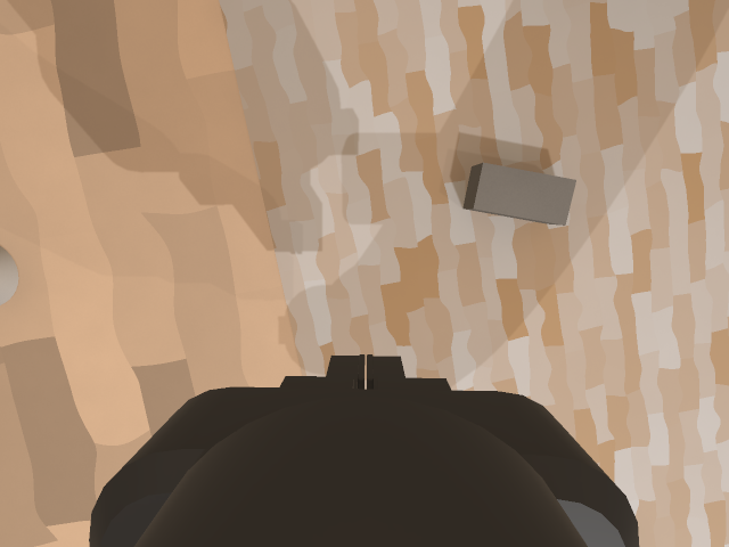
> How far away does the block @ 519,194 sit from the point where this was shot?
20 cm
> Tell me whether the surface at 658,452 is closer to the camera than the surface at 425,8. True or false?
false
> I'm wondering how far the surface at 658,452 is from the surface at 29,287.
36 cm
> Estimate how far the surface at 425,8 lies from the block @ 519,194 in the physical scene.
10 cm
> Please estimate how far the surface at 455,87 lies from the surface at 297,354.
16 cm
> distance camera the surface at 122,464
24 cm
